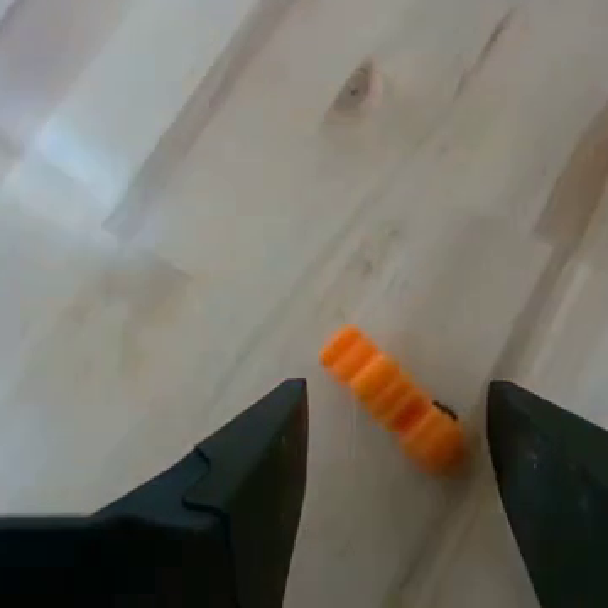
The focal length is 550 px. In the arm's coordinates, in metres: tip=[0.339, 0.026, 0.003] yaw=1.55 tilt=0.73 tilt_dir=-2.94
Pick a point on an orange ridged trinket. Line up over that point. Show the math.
Orange ridged trinket: pixel (389, 401)
Going straight down, the gripper lands at: (401, 407)
Gap right in the image ≈ -0.003 m
Gap up in the image ≈ 0.001 m
Image right, in the arm's axes = (cos(yaw), sin(yaw)) = (cos(1.55), sin(1.55)) = (0.021, 1.000)
Image up, in the arm's axes = (-sin(yaw), cos(yaw)) = (-1.000, 0.021)
Move = gap right · image right + gap up · image up = -0.003 · (0.021, 1.000) + 0.001 · (-1.000, 0.021) = (-0.001, -0.003) m
Goal = tip + move = (0.339, 0.026) + (-0.001, -0.003) = (0.338, 0.023) m
Distance to move = √((-0.001)² + (-0.003)²) = 0.003 m
Lined up before the move (within 0.02 m)? 0.003 < 0.02, so yes
